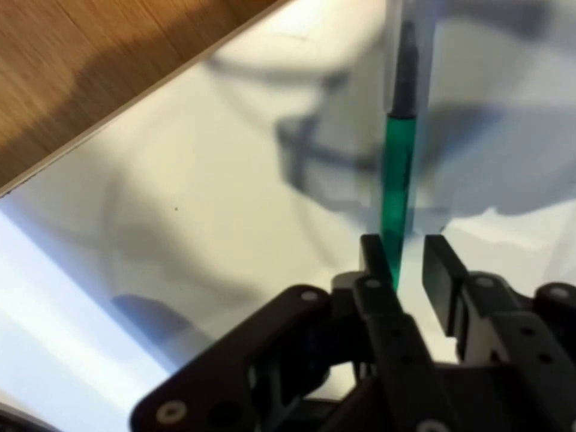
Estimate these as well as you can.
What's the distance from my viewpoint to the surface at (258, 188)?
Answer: 0.186 m
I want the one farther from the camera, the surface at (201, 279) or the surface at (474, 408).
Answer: the surface at (201, 279)
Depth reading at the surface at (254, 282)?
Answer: 0.218 m
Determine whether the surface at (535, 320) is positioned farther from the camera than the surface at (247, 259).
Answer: no
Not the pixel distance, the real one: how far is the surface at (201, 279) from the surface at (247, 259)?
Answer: 0.028 m
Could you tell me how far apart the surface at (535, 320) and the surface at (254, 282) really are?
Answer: 0.141 m
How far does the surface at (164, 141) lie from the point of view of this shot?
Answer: 0.177 m
